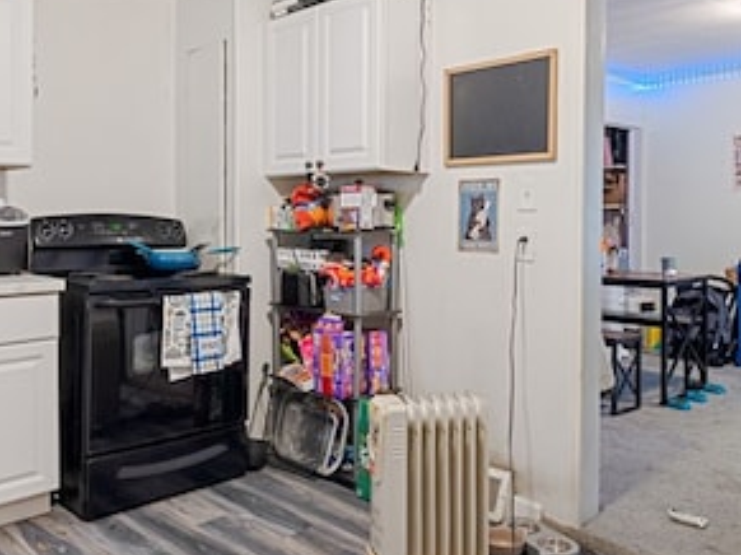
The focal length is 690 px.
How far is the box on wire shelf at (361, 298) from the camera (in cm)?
313.1
